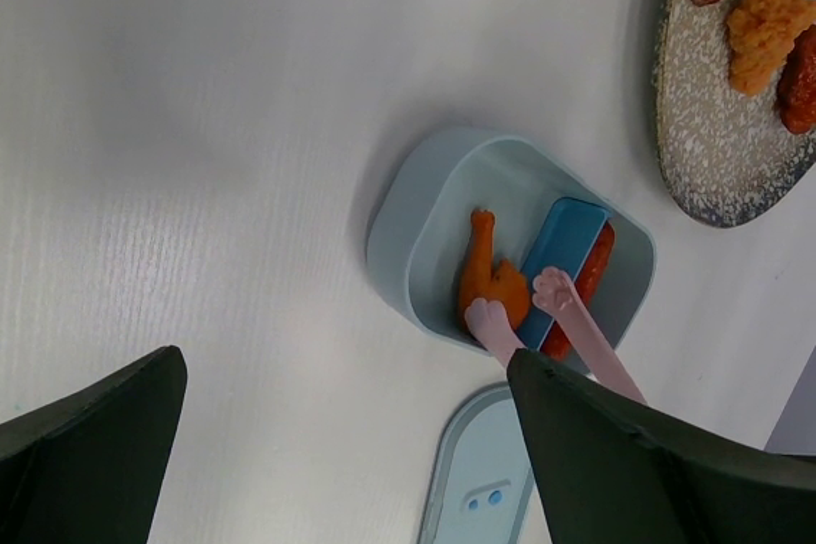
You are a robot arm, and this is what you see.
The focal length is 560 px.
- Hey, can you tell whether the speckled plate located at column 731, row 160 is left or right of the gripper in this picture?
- Right.
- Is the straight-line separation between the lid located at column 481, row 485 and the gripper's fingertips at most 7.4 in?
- No.
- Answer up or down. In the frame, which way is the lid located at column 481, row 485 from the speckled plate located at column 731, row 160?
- Down.
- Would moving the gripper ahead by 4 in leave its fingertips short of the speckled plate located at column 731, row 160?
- Yes.
